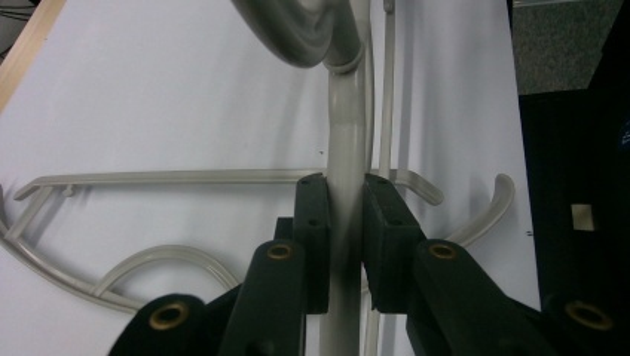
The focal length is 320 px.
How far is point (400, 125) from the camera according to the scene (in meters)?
0.235

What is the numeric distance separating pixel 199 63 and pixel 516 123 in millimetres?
275

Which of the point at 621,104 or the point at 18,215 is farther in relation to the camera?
the point at 18,215

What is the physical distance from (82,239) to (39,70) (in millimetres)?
241

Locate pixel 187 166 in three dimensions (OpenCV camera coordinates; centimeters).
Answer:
(-10.5, -0.9, 26.5)

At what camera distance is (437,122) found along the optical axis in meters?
0.229

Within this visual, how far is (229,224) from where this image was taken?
235 millimetres

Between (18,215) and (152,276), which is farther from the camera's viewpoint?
(18,215)

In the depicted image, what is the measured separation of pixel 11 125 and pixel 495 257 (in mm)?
467

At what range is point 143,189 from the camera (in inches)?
10.52

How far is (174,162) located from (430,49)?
0.228 metres

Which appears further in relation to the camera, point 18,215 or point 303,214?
point 18,215

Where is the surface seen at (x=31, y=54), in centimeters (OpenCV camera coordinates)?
(-36.9, -16.2, 41.7)

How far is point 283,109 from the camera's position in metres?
0.266

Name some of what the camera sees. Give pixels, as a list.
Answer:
- grey hanger [345, 140]

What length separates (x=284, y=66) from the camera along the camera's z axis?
11.20 inches

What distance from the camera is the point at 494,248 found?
190 millimetres

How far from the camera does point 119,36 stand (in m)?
0.358
